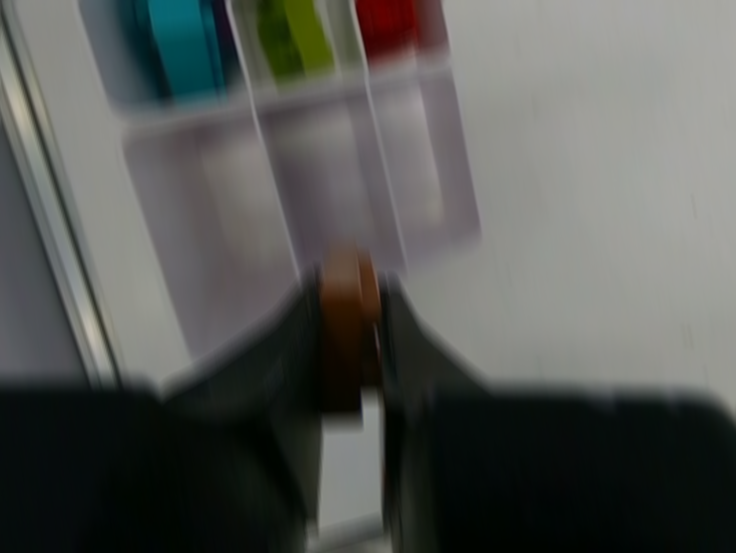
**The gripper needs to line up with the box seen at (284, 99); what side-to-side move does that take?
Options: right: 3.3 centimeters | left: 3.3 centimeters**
left: 3.3 centimeters

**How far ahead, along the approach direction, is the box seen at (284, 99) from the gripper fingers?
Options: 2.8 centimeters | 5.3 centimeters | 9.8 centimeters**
9.8 centimeters

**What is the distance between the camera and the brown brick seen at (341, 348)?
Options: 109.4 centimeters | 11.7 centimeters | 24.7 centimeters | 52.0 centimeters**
11.7 centimeters

